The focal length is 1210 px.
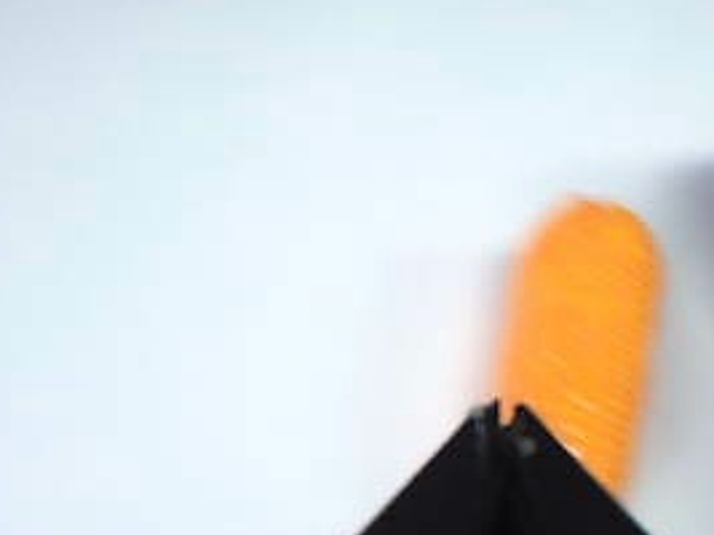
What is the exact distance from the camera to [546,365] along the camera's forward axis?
347 millimetres

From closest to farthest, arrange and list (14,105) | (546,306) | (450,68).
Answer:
(546,306) < (14,105) < (450,68)

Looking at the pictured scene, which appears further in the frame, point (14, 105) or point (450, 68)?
point (450, 68)

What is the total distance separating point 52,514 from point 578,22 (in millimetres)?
333

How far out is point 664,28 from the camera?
56.8 cm

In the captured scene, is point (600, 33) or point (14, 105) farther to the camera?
point (600, 33)

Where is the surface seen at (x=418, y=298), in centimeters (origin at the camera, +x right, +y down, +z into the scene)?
(2.1, 1.1, 41.5)

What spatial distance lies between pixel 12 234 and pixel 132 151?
0.180 feet

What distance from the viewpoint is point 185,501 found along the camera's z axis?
346 millimetres

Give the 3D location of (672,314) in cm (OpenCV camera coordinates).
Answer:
(11.5, 1.8, 43.6)

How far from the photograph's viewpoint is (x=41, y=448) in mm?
347

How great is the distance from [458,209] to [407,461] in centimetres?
11.3

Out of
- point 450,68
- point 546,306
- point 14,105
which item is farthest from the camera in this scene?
point 450,68

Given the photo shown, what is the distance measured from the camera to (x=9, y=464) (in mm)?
342

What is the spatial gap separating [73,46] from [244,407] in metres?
0.17

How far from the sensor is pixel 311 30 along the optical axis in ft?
1.64

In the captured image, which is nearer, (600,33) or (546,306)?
(546,306)

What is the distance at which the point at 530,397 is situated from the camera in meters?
0.34

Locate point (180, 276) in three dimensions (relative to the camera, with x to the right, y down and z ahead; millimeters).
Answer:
(-56, 3, 398)

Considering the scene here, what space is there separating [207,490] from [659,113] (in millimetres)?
274

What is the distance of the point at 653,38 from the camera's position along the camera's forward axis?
55.7 cm

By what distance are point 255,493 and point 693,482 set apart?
0.14 m

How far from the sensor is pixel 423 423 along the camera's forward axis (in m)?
0.38
